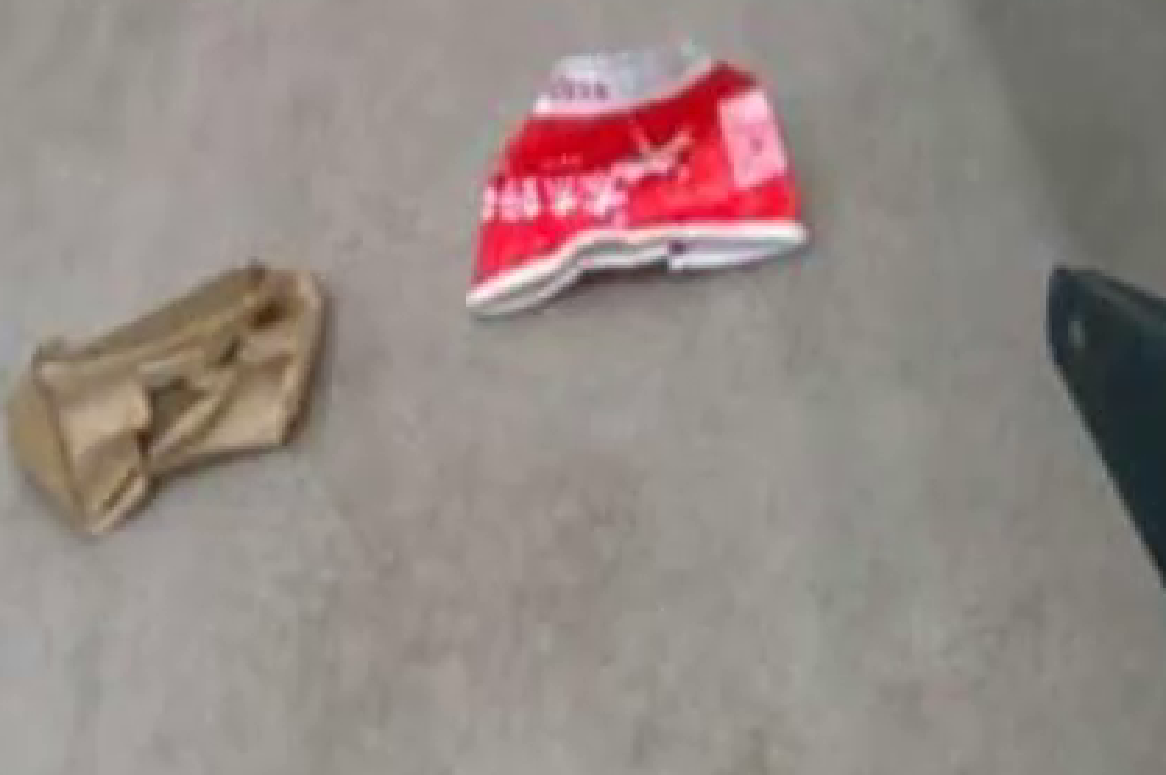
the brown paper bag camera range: 70.7 centimeters
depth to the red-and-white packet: 68.6 centimeters
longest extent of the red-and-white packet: 14.8 centimeters
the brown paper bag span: 17.1 centimeters
